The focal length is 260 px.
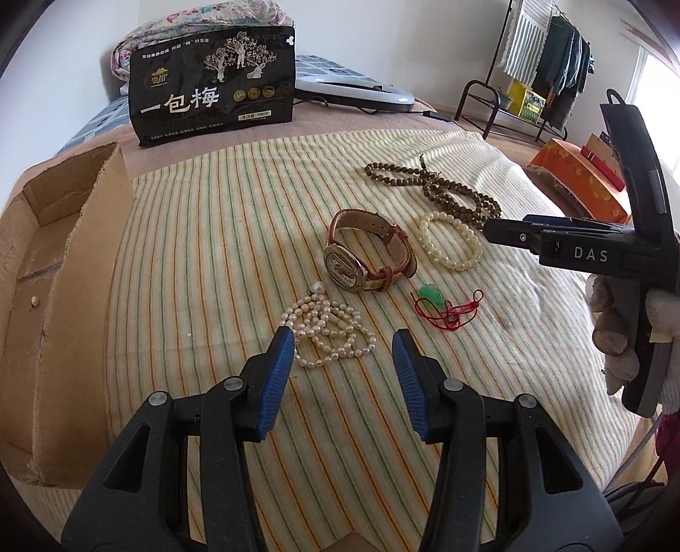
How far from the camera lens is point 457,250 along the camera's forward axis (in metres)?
0.201

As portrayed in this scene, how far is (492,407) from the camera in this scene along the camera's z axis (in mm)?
66

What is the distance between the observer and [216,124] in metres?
0.288

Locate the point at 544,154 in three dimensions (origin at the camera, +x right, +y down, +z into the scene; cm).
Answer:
(124.1, -69.6, 112.8)

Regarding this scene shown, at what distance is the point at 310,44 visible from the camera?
1122 mm

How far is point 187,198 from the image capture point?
197mm

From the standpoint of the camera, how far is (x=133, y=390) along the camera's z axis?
98 millimetres

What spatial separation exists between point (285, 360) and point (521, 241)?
0.536ft

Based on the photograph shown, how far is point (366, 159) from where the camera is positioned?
0.269 metres

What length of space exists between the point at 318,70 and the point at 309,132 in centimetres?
71.2

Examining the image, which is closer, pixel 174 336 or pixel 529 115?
pixel 174 336

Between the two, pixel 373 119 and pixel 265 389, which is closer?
pixel 265 389

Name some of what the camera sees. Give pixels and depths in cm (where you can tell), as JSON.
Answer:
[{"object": "brown wooden bead strand", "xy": [442, 190]}, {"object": "pearl necklace", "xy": [329, 331]}, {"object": "striped cloth", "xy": [204, 254], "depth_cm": 16.3}, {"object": "cream bead bracelet", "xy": [450, 241]}, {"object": "wristwatch", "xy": [368, 251], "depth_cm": 18.6}]

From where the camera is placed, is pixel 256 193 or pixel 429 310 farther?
pixel 256 193

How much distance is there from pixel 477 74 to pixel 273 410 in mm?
2487

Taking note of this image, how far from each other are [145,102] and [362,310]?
368 mm

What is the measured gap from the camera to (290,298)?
154 mm

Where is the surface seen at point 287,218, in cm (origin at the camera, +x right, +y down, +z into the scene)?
(-4.1, -3.8, 19.5)
